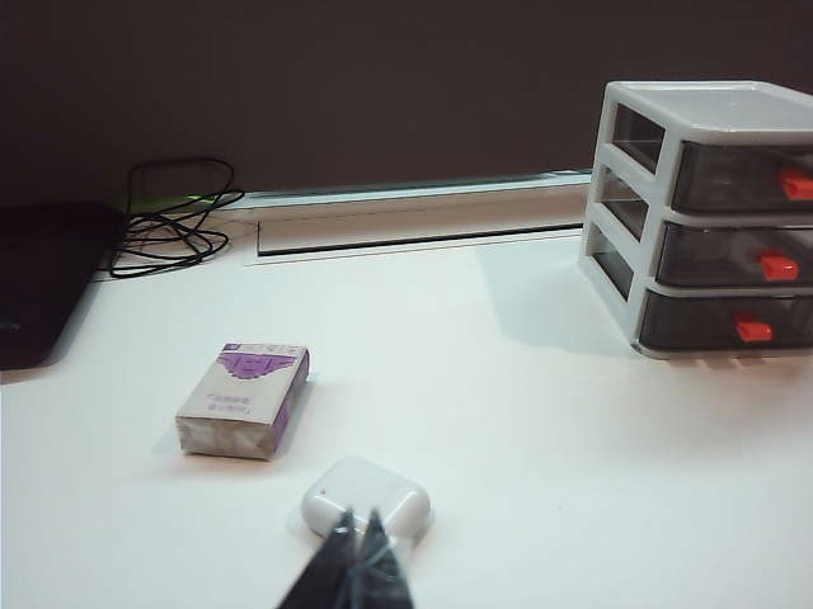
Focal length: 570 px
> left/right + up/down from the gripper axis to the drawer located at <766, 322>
24.4 cm right / 12.2 cm down.
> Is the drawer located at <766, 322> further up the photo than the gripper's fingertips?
Yep.
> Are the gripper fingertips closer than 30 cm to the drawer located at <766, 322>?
Nope.
